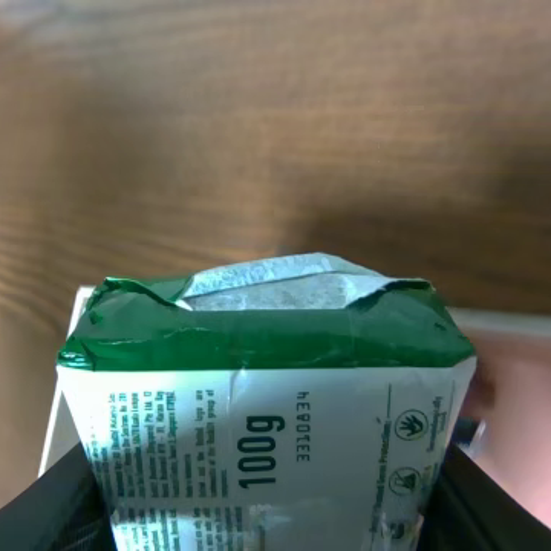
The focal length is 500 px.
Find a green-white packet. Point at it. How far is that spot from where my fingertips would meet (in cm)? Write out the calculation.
Where the fingertips would meet: at (268, 455), depth ≈ 9.5 cm
Green-white packet: at (265, 375), depth ≈ 6.2 cm
Forward = object depth − fingertip depth = 6.2 − 9.5 = -3.3 cm
Right of the fingertips ≈ 0.0 cm
Down from the fingertips ≈ -2.2 cm
Straight-line distance = √(forward² + right² + down²) = √((-3.3)² + 0.0² + (-2.2)²) = 4.0 cm
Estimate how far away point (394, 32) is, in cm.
21.0
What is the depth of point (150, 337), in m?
0.064
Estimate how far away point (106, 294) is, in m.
0.075
